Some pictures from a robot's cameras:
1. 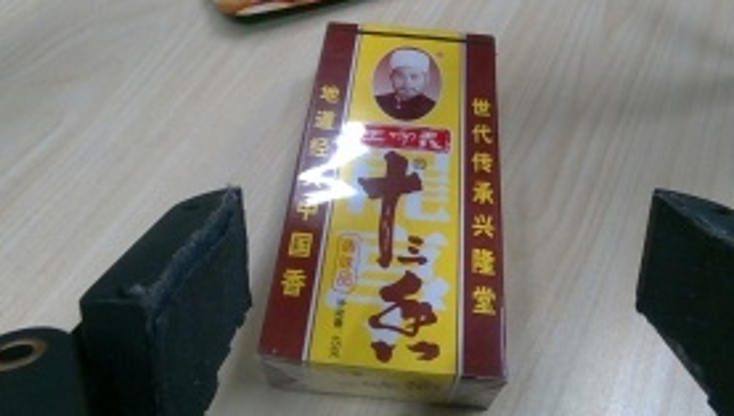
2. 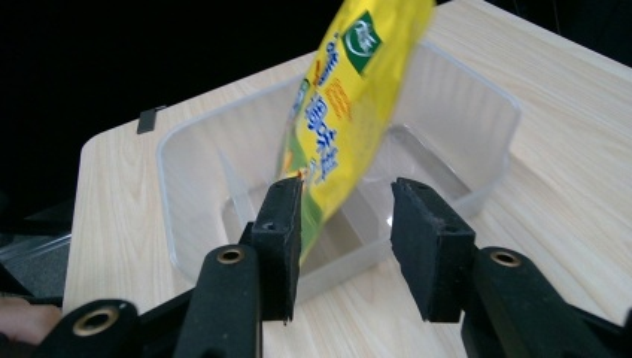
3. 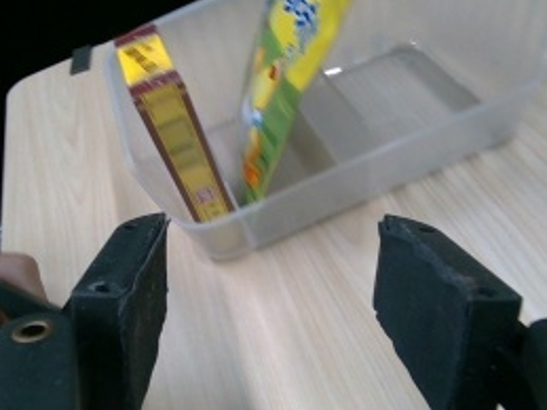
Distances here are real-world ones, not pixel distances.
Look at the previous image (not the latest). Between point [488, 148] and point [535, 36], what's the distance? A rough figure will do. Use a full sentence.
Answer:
distance from point [488, 148] to point [535, 36] is roughly 27 centimeters
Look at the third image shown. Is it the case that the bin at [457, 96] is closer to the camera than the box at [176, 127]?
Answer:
no
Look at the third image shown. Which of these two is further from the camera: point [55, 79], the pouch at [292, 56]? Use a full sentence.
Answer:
Of point [55, 79] and the pouch at [292, 56], the camera is farther from point [55, 79].
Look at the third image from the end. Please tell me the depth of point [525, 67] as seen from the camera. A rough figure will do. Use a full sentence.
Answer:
The camera sees point [525, 67] at a depth of 22 centimeters.
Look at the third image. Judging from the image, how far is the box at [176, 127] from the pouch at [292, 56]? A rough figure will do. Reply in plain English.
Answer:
Straight-line distance, the box at [176, 127] to the pouch at [292, 56]: 6 centimeters.
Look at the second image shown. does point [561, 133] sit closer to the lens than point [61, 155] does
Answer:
yes
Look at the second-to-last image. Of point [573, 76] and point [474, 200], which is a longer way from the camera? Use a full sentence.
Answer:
Of the pair point [573, 76] and point [474, 200], the one farther out is point [573, 76].
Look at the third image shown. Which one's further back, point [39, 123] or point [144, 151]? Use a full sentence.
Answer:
Of point [39, 123] and point [144, 151], the more distant from the viewpoint is point [39, 123].
